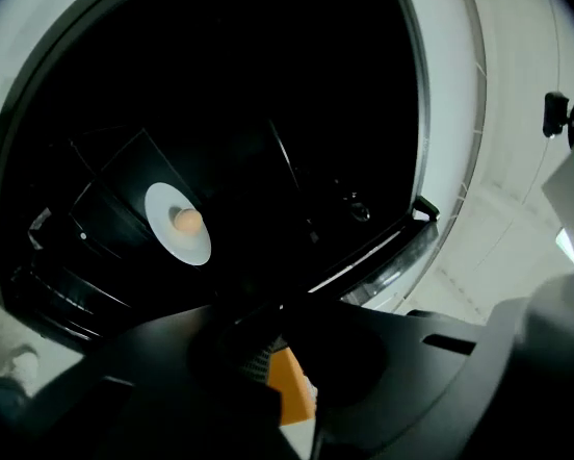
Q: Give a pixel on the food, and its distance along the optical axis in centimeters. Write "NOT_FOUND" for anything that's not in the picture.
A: (186, 221), 23.0 cm
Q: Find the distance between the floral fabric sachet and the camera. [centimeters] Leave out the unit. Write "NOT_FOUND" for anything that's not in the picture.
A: NOT_FOUND
